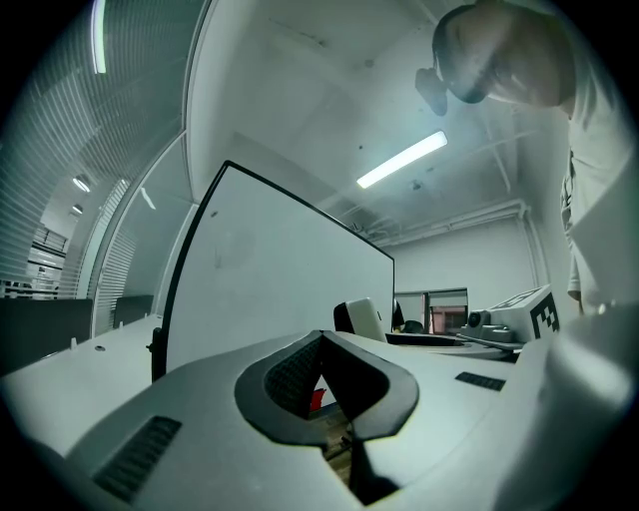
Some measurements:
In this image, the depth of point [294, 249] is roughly 57 cm.
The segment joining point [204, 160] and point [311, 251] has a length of 205 cm.
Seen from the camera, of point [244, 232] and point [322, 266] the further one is point [322, 266].
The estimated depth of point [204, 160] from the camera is 145 cm.
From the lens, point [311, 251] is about 62 cm away.
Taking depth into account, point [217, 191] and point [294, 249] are 34 cm apart.
